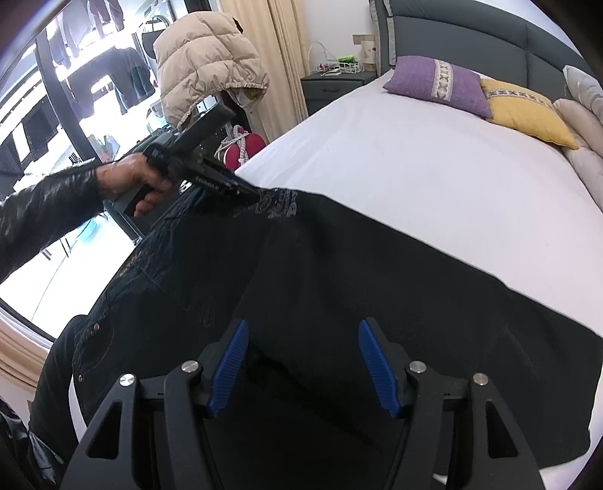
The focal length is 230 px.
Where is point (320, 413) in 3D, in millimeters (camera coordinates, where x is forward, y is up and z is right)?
(151, -119, 15)

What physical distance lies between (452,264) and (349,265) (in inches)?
4.67

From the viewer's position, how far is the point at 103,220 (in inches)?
63.37

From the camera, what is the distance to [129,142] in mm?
1562

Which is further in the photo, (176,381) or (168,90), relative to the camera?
(168,90)

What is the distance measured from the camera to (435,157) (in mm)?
364

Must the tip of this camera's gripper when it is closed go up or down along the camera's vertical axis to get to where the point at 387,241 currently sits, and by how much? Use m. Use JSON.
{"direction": "up", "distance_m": 0.056}

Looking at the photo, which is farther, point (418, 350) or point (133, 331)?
point (133, 331)

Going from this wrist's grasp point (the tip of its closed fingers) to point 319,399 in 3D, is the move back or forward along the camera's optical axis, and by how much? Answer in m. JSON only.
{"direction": "forward", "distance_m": 0.028}

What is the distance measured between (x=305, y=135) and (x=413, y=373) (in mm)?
525

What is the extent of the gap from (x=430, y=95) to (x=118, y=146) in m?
2.401

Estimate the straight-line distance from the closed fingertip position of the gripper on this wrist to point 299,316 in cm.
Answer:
7.7

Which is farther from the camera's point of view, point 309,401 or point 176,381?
point 309,401

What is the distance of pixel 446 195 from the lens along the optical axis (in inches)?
11.68

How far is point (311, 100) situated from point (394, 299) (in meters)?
1.661

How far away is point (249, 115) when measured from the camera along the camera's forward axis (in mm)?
1129

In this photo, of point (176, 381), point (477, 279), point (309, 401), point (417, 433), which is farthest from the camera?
point (477, 279)

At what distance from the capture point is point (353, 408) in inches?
5.87

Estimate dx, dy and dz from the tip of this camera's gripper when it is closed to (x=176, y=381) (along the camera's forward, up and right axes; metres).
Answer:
(-0.053, -0.014, -0.052)

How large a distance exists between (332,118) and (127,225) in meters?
1.179

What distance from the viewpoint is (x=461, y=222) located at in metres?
0.262

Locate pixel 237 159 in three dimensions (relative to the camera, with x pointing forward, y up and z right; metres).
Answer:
(1.130, 0.527, -0.342)

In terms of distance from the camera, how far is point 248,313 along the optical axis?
0.213m

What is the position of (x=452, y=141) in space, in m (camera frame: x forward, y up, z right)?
(0.402, 0.267, 0.345)

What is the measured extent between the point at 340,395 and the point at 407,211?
243 mm

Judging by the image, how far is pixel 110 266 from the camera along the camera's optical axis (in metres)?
1.319

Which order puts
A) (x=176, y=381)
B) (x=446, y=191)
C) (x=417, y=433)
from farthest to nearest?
(x=446, y=191), (x=176, y=381), (x=417, y=433)
